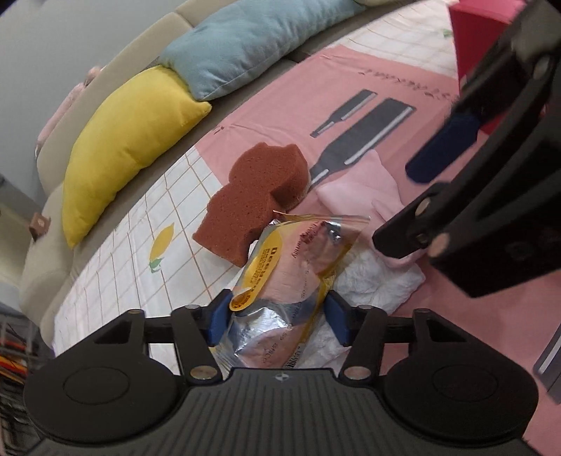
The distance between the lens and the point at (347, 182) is 22 centimeters.
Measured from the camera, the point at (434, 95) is 23 centimeters away.
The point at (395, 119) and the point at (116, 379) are 29 centimeters apart.
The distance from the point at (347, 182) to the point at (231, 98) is 35 centimeters.
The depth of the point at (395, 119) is 24 centimeters.
